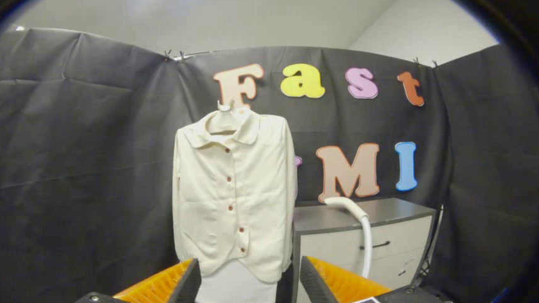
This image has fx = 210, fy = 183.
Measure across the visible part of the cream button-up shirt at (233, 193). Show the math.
Physical size ≈ 42.6 cm
Edge pixels: (172, 191), (295, 197)
Size in the image = √((295 - 172)² + (197 - 191)²) = 123 px
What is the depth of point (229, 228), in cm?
64.3
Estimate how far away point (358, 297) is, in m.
0.080
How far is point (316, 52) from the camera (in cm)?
93.4
